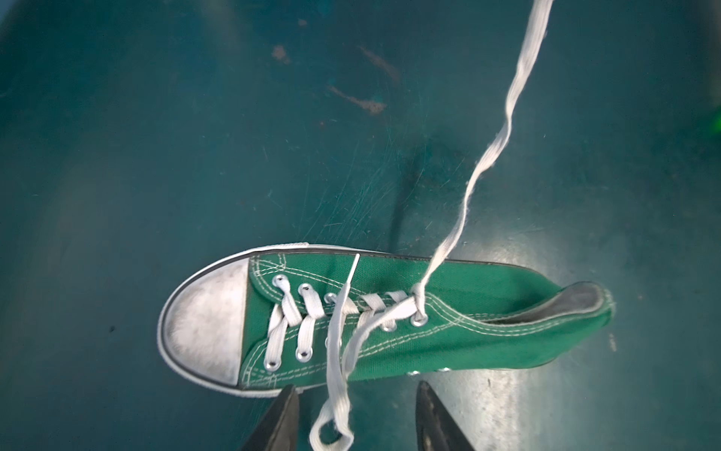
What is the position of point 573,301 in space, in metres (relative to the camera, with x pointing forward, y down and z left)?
(0.138, 0.030, -0.120)

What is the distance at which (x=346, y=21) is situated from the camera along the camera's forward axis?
0.828ft

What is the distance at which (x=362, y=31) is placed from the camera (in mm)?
250

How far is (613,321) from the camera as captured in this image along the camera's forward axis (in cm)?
19.1

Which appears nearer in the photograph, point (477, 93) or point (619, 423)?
point (619, 423)

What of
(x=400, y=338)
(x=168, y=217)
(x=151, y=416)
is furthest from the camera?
(x=168, y=217)

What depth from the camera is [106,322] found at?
0.183 meters

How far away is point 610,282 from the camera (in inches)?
7.77

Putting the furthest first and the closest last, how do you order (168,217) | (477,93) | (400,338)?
(477,93), (168,217), (400,338)

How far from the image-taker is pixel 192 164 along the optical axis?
21.3 cm

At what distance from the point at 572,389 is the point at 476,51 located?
0.927 ft

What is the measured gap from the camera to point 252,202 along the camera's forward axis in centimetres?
20.6

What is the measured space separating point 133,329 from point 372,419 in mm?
182

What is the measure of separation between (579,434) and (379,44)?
340mm

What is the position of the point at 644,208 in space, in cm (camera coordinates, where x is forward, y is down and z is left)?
(21.2, -2.7, -24.4)

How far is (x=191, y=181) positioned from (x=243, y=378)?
0.156m

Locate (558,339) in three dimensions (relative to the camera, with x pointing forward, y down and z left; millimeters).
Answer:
(139, 50, -112)

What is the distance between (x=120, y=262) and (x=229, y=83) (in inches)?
6.66

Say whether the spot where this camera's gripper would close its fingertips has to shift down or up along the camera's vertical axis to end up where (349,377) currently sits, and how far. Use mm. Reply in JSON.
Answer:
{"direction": "down", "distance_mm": 21}

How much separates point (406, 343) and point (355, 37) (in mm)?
265

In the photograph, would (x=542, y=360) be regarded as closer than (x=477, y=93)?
Yes

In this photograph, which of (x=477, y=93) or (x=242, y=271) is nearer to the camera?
(x=242, y=271)

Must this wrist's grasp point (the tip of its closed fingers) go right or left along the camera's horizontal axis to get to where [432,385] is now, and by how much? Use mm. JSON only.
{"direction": "right", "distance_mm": 56}

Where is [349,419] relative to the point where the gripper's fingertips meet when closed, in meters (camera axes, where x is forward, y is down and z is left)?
(0.078, 0.062, 0.003)

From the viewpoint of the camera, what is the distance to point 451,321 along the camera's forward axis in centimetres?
14.4

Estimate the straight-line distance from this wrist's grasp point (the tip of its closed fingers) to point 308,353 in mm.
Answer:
56

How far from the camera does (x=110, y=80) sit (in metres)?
0.231
